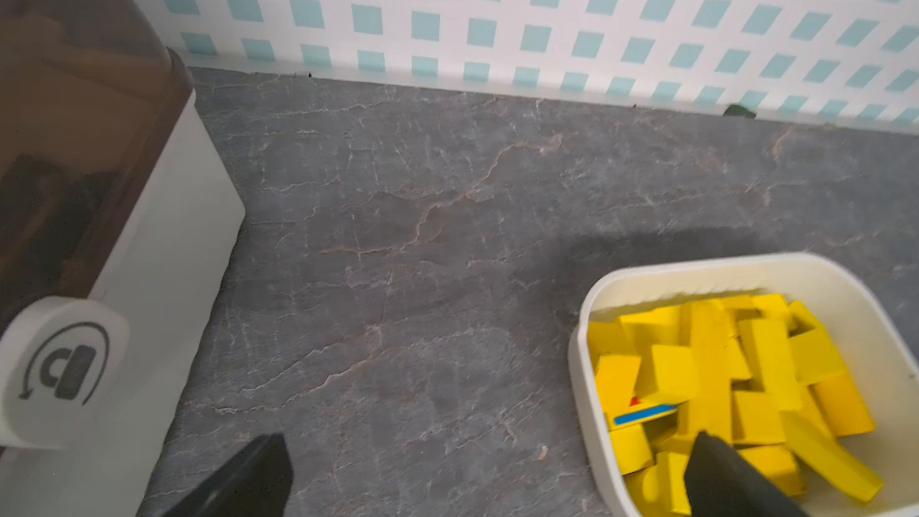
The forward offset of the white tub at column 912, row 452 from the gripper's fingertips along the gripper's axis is 12.7cm.
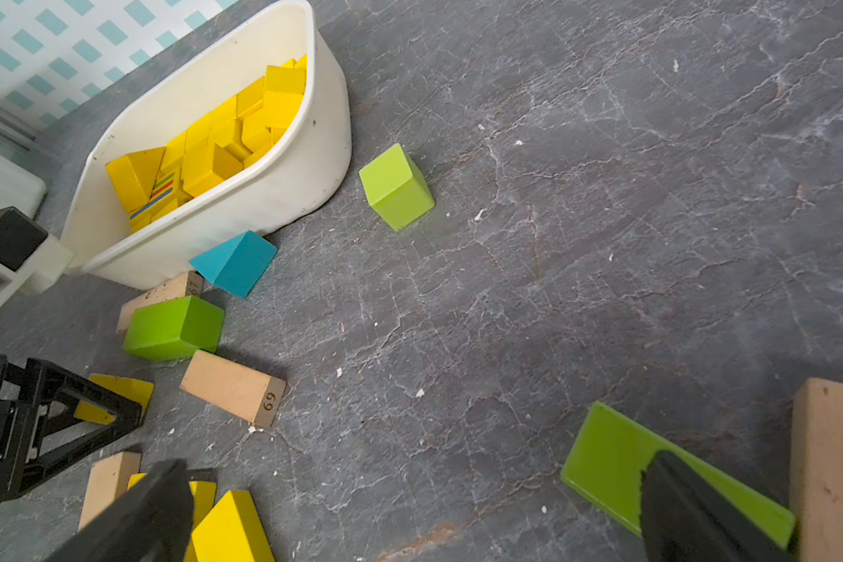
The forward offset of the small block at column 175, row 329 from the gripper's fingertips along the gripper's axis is 17.5cm.
